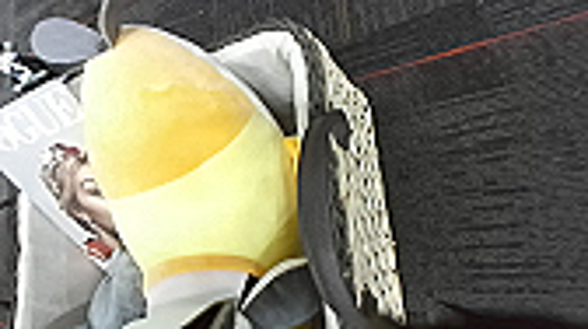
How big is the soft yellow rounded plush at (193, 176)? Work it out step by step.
Actual span ≈ 15.0 cm
Opposite edges: (180, 42), (203, 268)
Span in pixels = sqrt((203 - 180)^2 + (268 - 42)^2) = 227 px
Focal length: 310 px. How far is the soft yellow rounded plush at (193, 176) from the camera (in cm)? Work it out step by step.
Depth = focal length * actual span / span in pixels = 310 * 15.0 / 227 = 20.5 cm
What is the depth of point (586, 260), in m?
0.255
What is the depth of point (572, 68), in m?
0.272
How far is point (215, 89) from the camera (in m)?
0.203
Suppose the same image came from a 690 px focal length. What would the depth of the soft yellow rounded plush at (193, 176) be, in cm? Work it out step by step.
Depth = focal length * actual span / span in pixels = 690 * 15.0 / 227 = 45.6 cm
